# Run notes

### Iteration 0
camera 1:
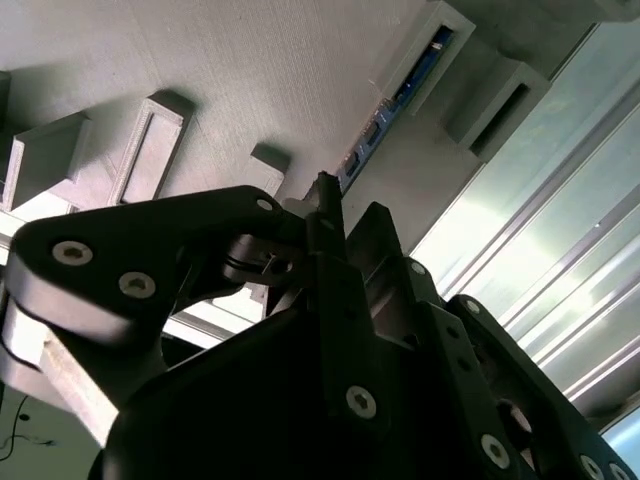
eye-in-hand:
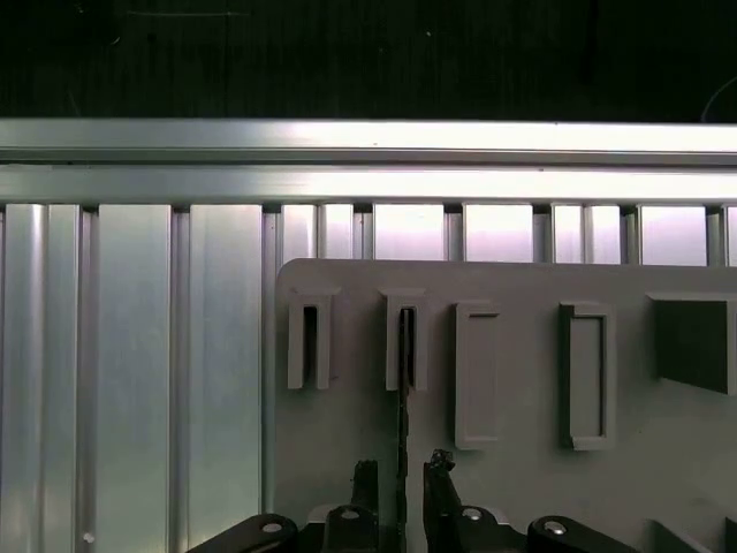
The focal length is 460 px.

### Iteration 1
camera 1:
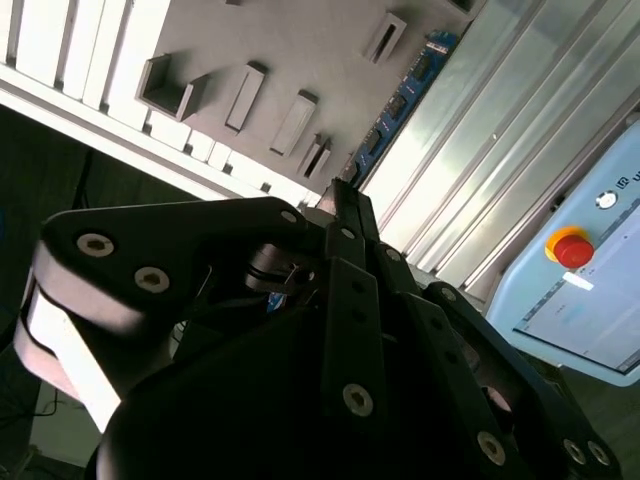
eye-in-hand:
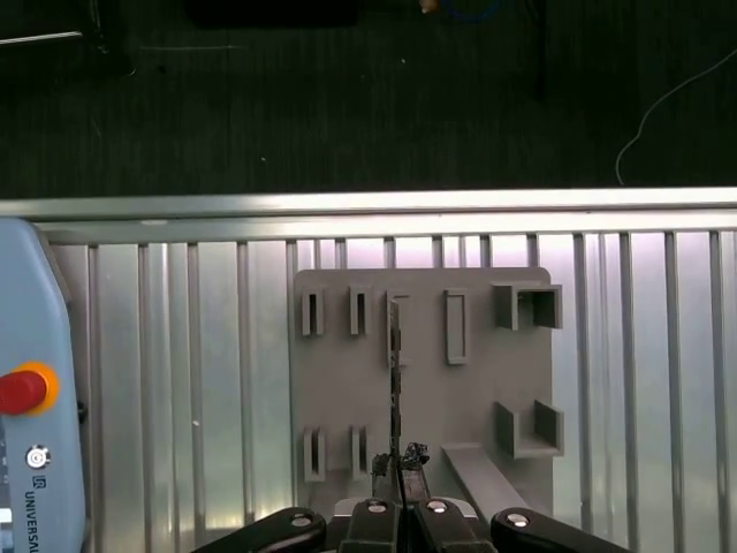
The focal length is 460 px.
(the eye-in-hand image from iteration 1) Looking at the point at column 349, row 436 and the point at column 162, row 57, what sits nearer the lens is the point at column 349, row 436.

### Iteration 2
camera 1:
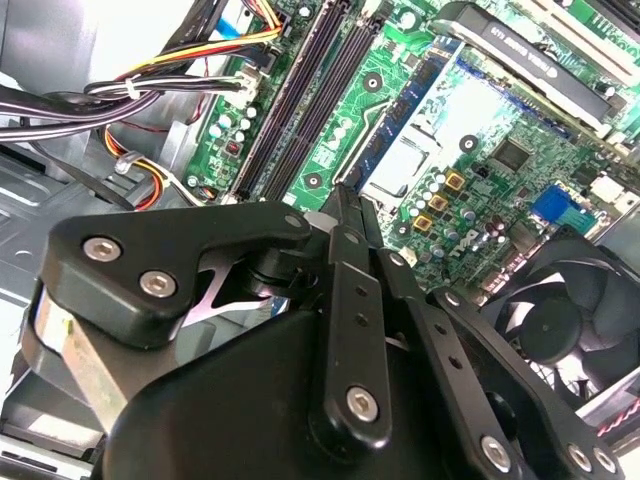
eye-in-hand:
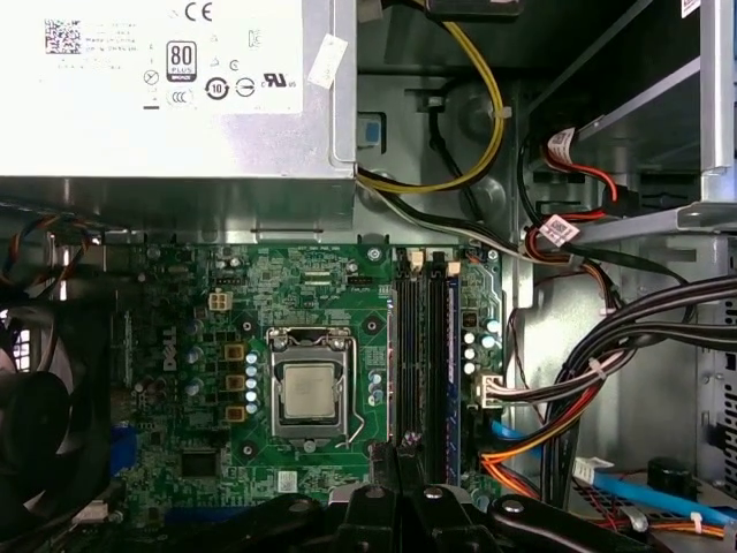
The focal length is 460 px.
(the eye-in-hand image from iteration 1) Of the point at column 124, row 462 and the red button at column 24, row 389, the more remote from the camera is the point at column 124, row 462.
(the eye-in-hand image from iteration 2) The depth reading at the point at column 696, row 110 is 0.18 metres.
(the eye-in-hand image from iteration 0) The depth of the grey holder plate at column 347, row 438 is 0.19 metres.
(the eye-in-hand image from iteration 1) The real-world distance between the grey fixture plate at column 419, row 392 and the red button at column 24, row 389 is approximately 0.28 metres.
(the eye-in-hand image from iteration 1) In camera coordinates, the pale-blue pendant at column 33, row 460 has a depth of 0.32 metres.
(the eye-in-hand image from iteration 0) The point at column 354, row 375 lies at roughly 0.19 metres from the camera.
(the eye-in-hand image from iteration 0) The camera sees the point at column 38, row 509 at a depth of 0.19 metres.
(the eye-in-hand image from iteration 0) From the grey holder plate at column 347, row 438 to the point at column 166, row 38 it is 1.06 metres.
